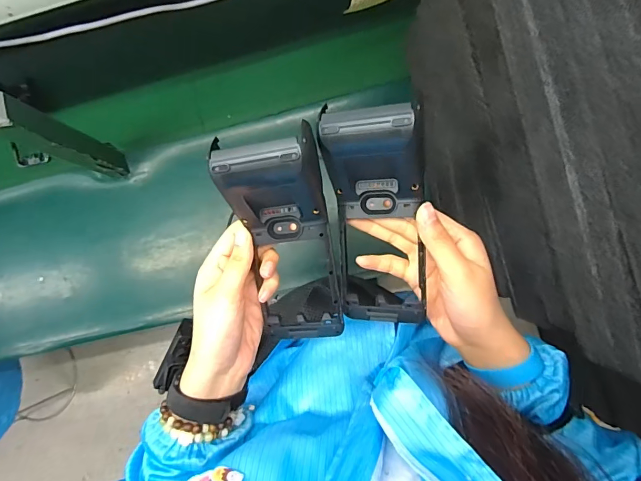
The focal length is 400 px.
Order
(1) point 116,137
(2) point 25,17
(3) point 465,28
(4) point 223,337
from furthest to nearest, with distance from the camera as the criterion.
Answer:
(1) point 116,137, (3) point 465,28, (2) point 25,17, (4) point 223,337

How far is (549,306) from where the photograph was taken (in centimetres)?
42.4

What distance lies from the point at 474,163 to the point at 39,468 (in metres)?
1.95

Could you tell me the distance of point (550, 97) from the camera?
12.90 inches

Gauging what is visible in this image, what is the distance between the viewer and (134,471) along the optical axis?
345mm

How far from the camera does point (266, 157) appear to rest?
266mm

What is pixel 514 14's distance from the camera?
13.48 inches

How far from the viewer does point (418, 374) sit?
0.33 m

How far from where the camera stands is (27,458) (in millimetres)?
1510

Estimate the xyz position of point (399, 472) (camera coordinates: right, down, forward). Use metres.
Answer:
(0.054, 0.160, 0.277)

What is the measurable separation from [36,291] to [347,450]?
79.5 centimetres

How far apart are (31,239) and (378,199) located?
83.9cm

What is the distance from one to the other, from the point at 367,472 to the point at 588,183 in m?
0.27

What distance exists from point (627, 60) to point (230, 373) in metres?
0.35

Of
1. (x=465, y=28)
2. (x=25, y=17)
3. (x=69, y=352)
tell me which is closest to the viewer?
(x=25, y=17)

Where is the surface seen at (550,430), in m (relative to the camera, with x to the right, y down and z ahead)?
(0.190, 0.159, 0.346)

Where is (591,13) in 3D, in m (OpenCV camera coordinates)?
(0.175, -0.147, 0.272)

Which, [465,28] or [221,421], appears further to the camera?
[465,28]

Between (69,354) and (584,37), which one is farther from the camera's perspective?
(69,354)

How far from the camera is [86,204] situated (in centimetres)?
78.7

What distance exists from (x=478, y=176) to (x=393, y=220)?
24.6cm

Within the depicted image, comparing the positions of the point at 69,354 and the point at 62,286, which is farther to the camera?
the point at 69,354

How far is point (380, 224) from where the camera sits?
1.141 ft
